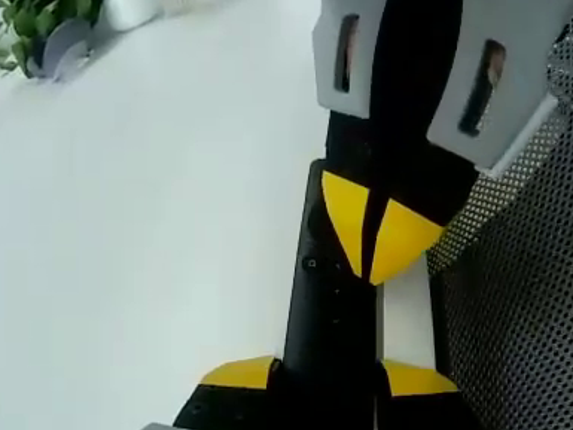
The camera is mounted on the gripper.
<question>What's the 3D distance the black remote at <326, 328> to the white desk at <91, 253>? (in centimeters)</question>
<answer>Estimated: 15.6 centimeters.</answer>
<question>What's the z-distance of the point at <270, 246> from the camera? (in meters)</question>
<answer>Its depth is about 0.167 meters.</answer>
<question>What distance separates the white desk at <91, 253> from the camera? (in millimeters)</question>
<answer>176 millimeters.</answer>
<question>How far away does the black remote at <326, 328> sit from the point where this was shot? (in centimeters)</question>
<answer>Around 11.7 centimeters.</answer>
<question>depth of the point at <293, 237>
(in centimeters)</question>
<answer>16.8 centimeters from the camera.</answer>
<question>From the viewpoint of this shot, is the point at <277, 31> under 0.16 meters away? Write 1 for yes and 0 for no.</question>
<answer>0</answer>
